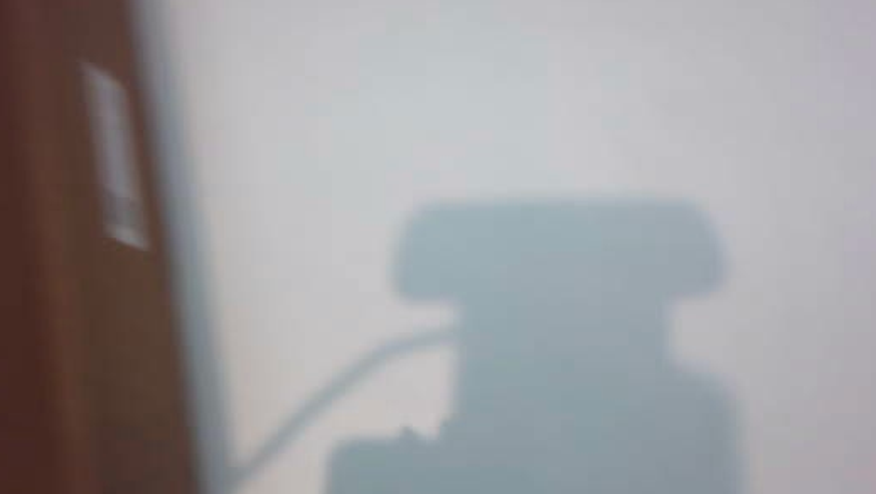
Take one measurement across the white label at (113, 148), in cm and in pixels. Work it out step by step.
Physical size ≈ 4.4 cm
Edges: (102, 70), (128, 245)
Apparent size = √((128 - 102)² + (245 - 70)²) = 177 px
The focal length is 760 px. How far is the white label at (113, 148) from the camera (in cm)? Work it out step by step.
Distance = focal length · physical size / apparent size = 760 · 4.4 / 177 = 18.9 cm
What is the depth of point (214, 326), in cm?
21.3
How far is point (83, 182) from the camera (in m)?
0.168
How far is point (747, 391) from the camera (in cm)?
20.1
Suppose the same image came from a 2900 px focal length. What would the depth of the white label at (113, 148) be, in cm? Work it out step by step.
Distance = focal length · physical size / apparent size = 2900 · 4.4 / 177 = 72.1 cm
